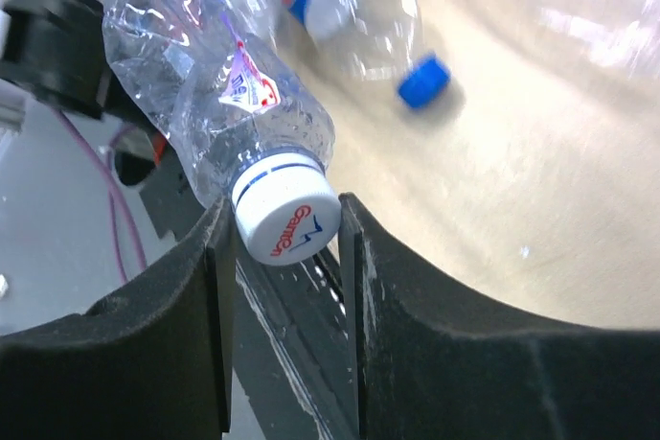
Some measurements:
1. Tell me if the white cap at 285,198 is wider than 15 mm. (Y/N)
Y
2. Report the depth value at the white cap at 285,198. Use mm. Number only.
120
